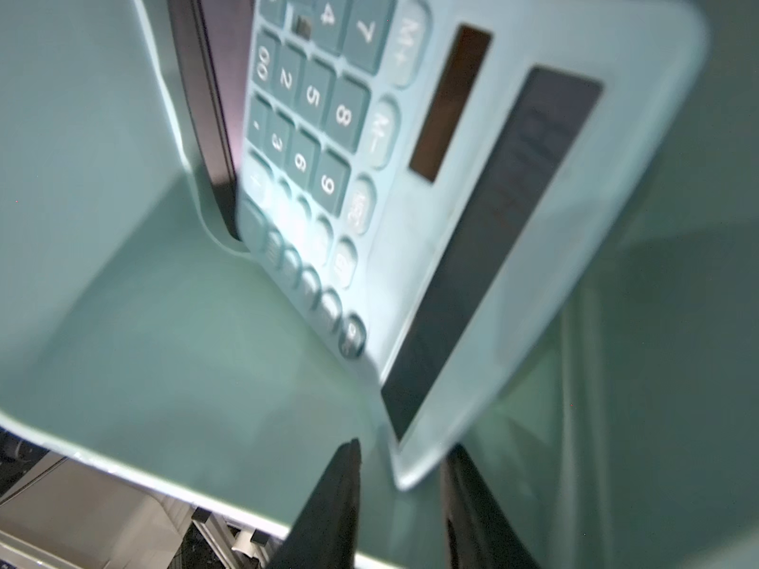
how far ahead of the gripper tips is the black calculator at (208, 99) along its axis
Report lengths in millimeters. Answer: 98mm
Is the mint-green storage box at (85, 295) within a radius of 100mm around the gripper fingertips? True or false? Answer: false
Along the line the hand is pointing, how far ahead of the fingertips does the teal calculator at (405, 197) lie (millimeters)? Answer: 24mm
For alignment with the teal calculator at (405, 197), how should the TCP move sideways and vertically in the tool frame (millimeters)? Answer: 0mm to the left; 68mm up
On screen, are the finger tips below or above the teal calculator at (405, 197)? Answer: below
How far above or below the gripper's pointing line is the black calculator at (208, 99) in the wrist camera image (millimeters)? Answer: 91mm up
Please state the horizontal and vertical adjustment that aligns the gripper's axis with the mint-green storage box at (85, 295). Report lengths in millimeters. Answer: 127mm to the left; 26mm up
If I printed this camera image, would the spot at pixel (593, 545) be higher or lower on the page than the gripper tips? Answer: lower
